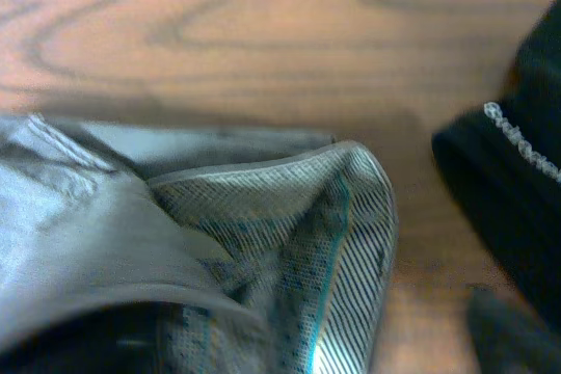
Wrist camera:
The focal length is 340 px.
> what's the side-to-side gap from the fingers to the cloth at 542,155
Right: 10.5 cm
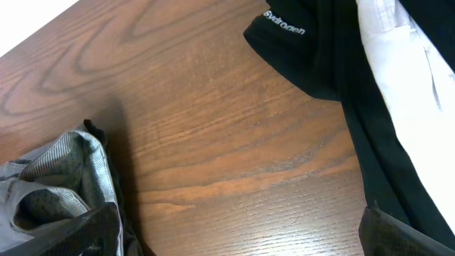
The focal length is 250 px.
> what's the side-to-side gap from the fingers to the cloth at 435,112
Right: 15.1 cm
